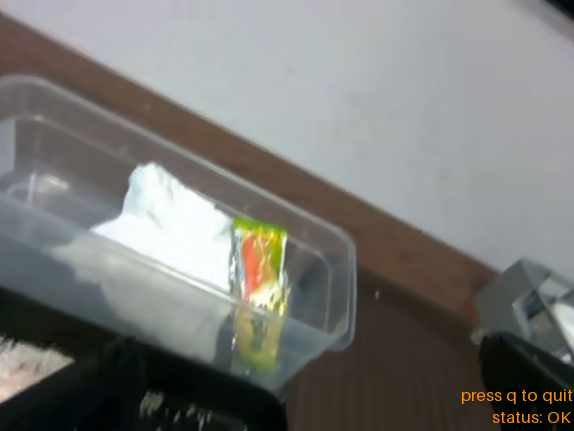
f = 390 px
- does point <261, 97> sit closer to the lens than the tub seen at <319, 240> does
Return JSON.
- {"answer": false}
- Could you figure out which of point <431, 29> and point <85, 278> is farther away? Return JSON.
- {"answer": "point <431, 29>"}
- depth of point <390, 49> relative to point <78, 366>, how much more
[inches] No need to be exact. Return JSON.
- {"answer_in": 18}
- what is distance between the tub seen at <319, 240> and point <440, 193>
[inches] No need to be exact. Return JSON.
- {"answer_in": 14}
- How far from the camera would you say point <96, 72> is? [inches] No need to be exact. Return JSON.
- {"answer_in": 23}
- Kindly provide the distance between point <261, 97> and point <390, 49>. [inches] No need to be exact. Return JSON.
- {"answer_in": 8}
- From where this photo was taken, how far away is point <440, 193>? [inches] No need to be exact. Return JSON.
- {"answer_in": 26}
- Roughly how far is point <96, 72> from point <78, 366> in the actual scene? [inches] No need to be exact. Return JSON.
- {"answer_in": 24}
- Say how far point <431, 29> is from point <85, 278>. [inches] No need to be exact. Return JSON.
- {"answer_in": 20}
